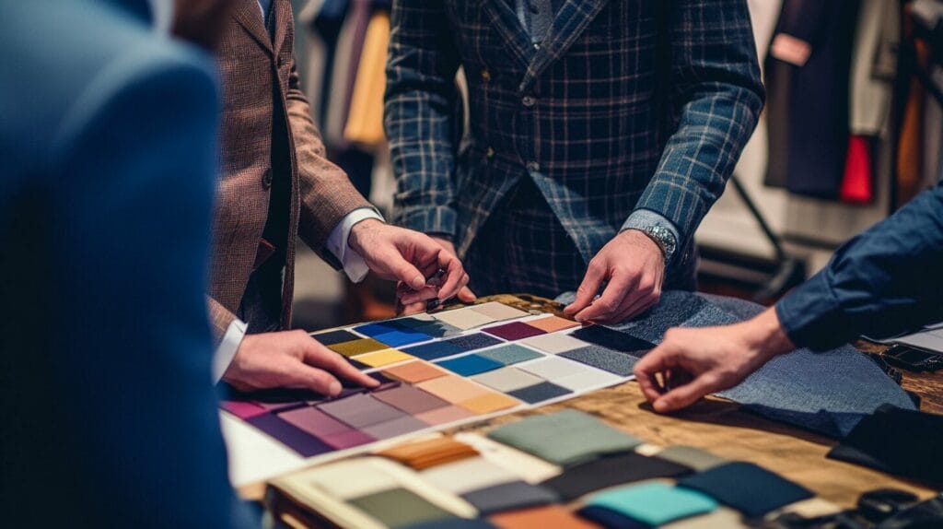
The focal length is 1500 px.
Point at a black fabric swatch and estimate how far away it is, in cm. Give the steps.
Pixel: (612, 475)
Endpoints: (541, 484), (690, 469)
Span in the image = √((690 - 541)² + (484 - 469)²) = 150 px
Real span ≈ 13.7 cm
Depth = focal length · real span / span in the image = 1500 · 13.7 / 150 = 137.0 cm
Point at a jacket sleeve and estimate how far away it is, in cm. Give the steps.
Pixel: (317, 176)
Endpoints: (292, 55), (338, 267)
Span in the image = √((338 - 292)² + (267 - 55)²) = 217 px
Real span ≈ 28.8 cm
Depth = focal length · real span / span in the image = 1500 · 28.8 / 217 = 199.1 cm
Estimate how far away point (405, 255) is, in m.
1.945
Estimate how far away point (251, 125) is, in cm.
182.5
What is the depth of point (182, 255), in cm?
109.5
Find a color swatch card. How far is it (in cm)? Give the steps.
Pixel: (436, 377)
Endpoints: (233, 415), (633, 339)
Span in the image = √((633 - 233)² + (415 - 339)²) = 407 px
Real span ≈ 43.7 cm
Depth = focal length · real span / span in the image = 1500 · 43.7 / 407 = 161.1 cm
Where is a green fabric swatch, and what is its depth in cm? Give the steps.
Pixel: (564, 438)
Endpoints: (487, 434), (640, 441)
Span in the image = √((640 - 487)² + (441 - 434)²) = 153 px
Real span ≈ 14.6 cm
Depth = focal length · real span / span in the image = 1500 · 14.6 / 153 = 143.1 cm
